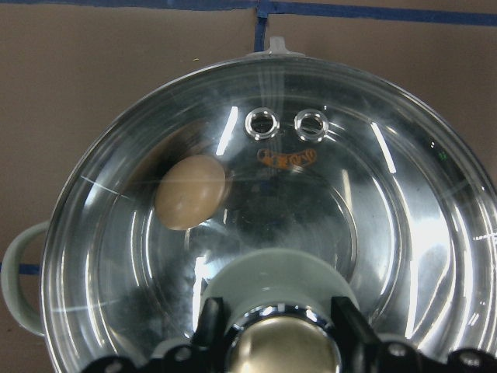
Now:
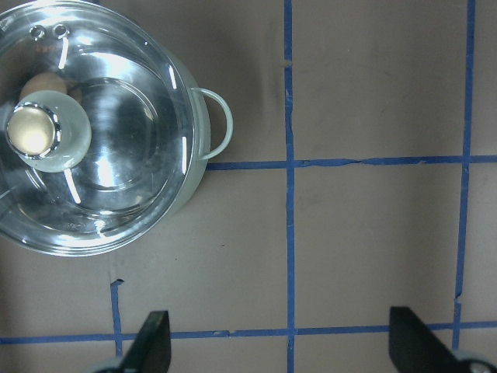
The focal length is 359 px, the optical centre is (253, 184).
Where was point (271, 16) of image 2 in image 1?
out of view
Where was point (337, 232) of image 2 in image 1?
out of view
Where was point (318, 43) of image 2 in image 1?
out of view
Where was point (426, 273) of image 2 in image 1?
out of view
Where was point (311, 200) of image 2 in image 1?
out of view
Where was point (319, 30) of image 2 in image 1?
out of view
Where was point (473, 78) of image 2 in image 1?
out of view
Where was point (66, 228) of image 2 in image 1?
out of view
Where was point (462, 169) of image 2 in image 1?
out of view
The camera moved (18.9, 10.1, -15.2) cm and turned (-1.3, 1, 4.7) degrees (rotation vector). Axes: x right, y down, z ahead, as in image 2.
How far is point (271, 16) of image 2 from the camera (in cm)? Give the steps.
In image 1: out of view, so can't triangulate
Depth ≈ 45.4 cm
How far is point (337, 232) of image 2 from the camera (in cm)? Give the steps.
In image 1: out of view, so can't triangulate
Depth ≈ 48.9 cm
